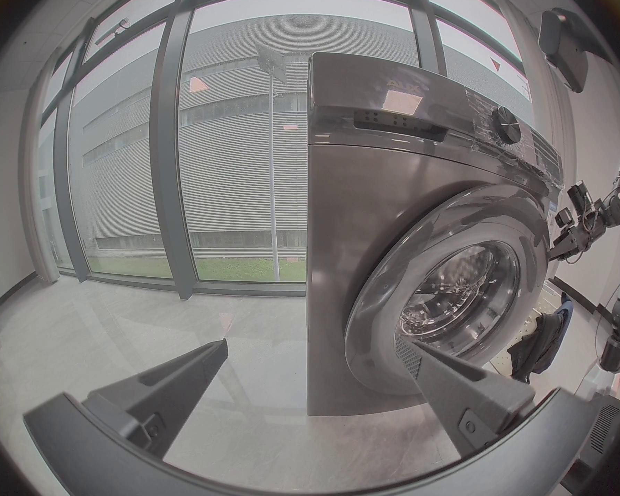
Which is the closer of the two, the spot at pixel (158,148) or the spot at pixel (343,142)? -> That's the spot at pixel (343,142).
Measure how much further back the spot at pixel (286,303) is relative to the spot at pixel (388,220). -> 78.3 cm.
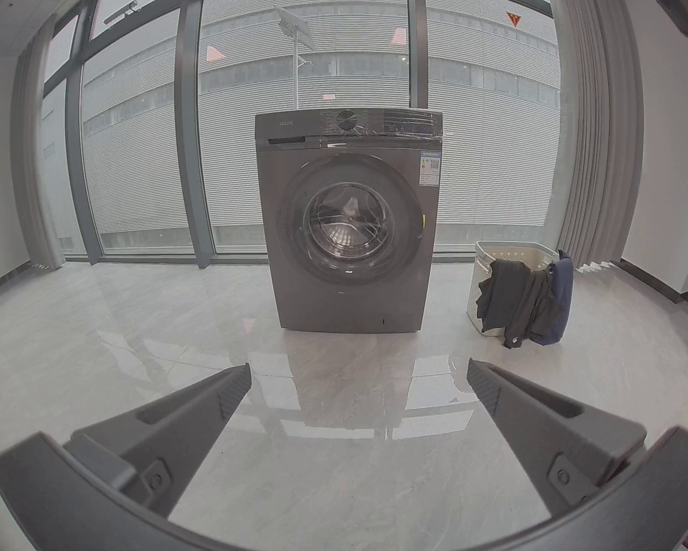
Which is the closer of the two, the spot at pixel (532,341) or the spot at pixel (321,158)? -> That's the spot at pixel (321,158).
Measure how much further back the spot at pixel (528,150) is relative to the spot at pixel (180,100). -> 18.5 cm.
